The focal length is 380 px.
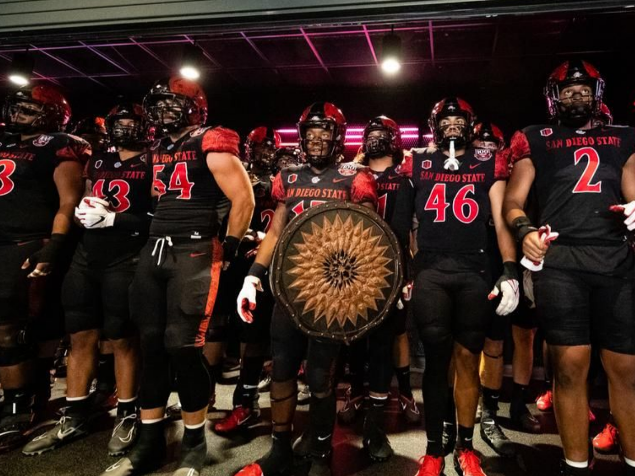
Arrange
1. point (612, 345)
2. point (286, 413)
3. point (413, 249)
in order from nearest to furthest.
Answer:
point (612, 345)
point (286, 413)
point (413, 249)

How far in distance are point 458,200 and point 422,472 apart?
1.80m

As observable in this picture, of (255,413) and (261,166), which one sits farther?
(261,166)

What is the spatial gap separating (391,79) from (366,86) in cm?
62

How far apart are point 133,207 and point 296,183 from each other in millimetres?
1466

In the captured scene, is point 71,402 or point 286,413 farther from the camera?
point 71,402

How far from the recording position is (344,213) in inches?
94.4

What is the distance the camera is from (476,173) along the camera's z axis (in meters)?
2.64

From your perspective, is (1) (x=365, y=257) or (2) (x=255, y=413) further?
(2) (x=255, y=413)

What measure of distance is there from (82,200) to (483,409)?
3671mm

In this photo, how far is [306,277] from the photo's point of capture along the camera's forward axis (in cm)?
239

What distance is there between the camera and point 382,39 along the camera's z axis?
5493 mm

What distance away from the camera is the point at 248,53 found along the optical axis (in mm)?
7309

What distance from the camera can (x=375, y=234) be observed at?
2.36 meters

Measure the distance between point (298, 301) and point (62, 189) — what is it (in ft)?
8.10

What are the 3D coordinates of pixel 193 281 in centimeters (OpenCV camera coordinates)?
(-82, 29, 258)

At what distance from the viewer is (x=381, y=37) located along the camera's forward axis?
20.6 ft

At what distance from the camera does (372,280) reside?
91.5 inches

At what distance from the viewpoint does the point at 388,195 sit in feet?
11.7

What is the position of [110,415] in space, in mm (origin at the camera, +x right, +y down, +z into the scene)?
(-1924, 1668, 3682)

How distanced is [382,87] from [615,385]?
24.0 feet

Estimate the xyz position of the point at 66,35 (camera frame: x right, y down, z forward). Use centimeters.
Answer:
(-160, -130, 254)

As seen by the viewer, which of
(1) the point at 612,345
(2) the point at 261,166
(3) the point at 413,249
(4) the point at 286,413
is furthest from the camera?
(2) the point at 261,166
